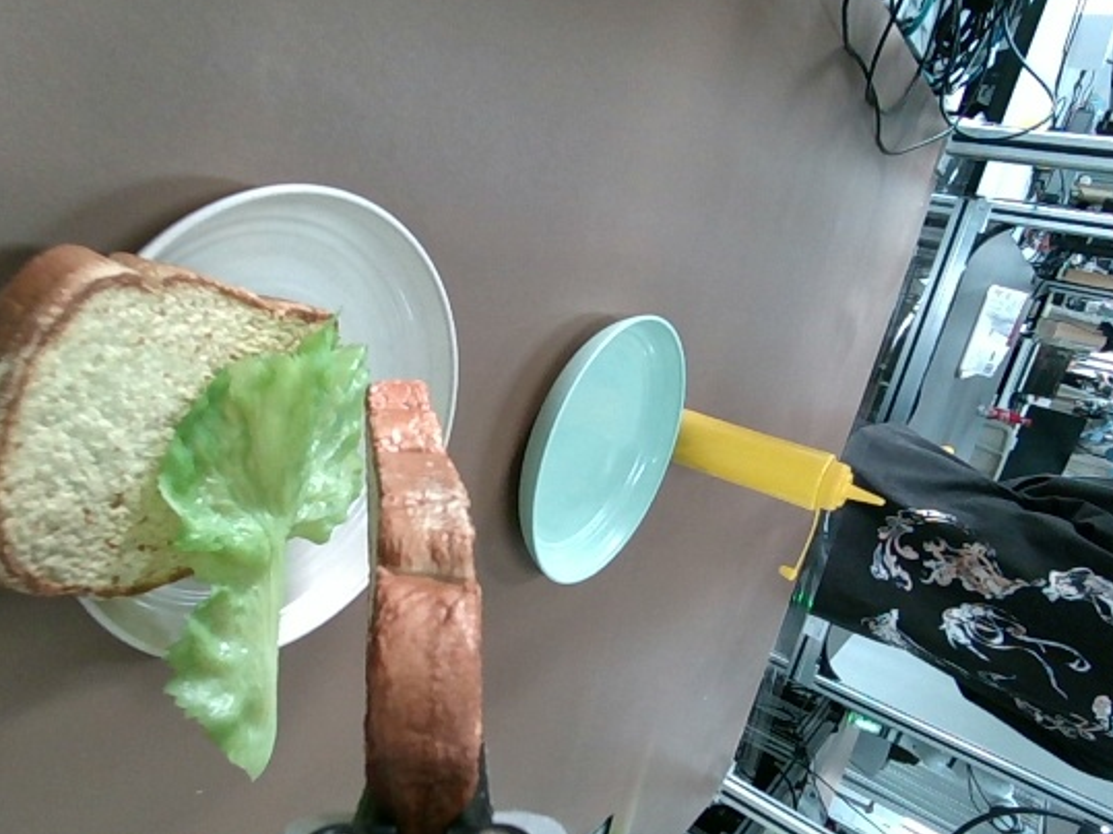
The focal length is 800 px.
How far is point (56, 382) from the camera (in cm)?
21.3
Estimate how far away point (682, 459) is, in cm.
67.6
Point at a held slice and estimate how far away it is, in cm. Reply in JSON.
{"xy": [424, 632], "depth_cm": 12.7}
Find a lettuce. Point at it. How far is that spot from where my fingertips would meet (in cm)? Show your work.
Where the fingertips would meet: pixel (432, 779), depth ≈ 16.4 cm
Lettuce: pixel (261, 500), depth ≈ 28.0 cm
Forward = object depth − fingertip depth = 28.0 − 16.4 = 11.6 cm
Right of the fingertips ≈ -6.7 cm
Down from the fingertips ≈ -5.4 cm
Distance = √(forward² + right² + down²) = √(11.6² + (-6.7)² + (-5.4)²) = 14.4 cm
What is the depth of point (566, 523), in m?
0.588
